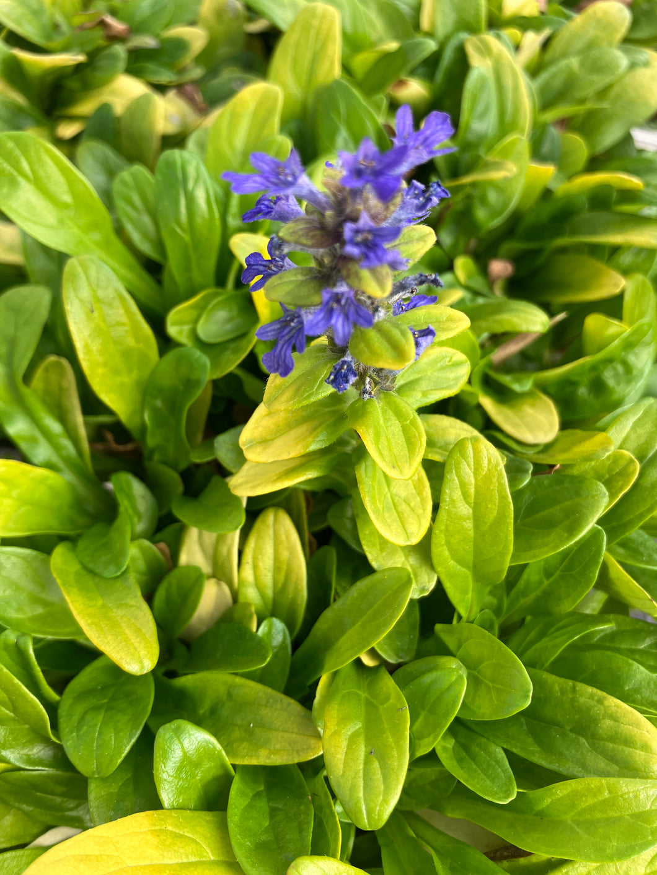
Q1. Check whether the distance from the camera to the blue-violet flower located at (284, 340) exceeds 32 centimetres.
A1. No.

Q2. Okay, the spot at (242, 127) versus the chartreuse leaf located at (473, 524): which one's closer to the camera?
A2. The chartreuse leaf located at (473, 524) is closer.

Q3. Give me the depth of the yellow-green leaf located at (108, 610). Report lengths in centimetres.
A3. Close to 20.2 centimetres.

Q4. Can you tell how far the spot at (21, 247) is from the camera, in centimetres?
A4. The depth is 25.7 centimetres.

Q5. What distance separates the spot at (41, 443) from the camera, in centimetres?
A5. Maybe 23.3 centimetres.

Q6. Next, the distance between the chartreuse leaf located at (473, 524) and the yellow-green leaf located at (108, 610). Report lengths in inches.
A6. About 3.0 inches.

